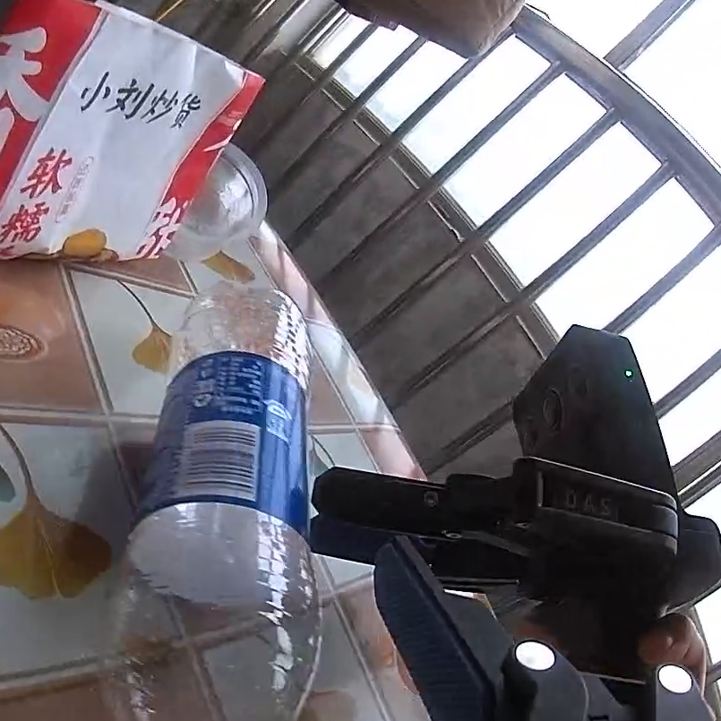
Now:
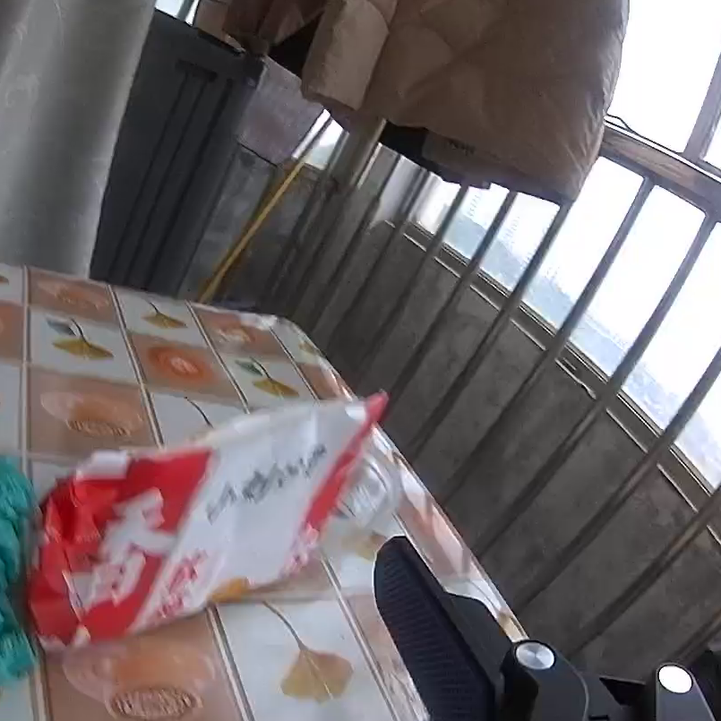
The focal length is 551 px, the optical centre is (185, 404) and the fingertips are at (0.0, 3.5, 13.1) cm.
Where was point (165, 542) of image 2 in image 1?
[37, 109]
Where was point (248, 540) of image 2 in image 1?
[114, 174]
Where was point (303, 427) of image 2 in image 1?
[183, 53]
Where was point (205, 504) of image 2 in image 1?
[82, 84]
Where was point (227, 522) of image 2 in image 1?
[97, 128]
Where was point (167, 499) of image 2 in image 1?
[50, 48]
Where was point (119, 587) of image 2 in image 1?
out of view
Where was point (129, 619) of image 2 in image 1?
out of view
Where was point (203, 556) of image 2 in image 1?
[69, 161]
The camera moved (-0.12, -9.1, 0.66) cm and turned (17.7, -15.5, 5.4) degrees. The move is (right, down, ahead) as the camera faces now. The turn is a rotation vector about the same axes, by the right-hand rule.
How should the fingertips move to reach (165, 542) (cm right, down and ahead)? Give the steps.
Same point in image 1: (37, 109)
Lens distortion: too large to triangulate
Depth ≈ 19.0 cm
Right of the camera = (x - centre x) × depth / focal length = (165 - 185) × 19.0 / 551 = -0.7 cm
Down from the camera = (y - centre y) × depth / focal length = (542 - 404) × 19.0 / 551 = 4.8 cm
From the fingertips = (right, down, depth) - fingertips = (-0.7, 4.8, 19.0) - (0.0, 3.5, 13.1) = (-0.7, 1.3, 5.9) cm
Would closing now pinch that exact spot? no
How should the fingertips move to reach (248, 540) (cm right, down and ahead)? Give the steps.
Same point in image 1: (114, 174)
Lens distortion: too large to triangulate
Depth ≈ 25.2 cm
Right of the camera ≈ 3.0 cm
Down from the camera ≈ 6.4 cm
From the fingertips = (right, down, depth) - fingertips = (3.0, 6.4, 25.2) - (0.0, 3.5, 13.1) = (3.0, 2.9, 12.1) cm
Would closing now pinch that exact spot? no
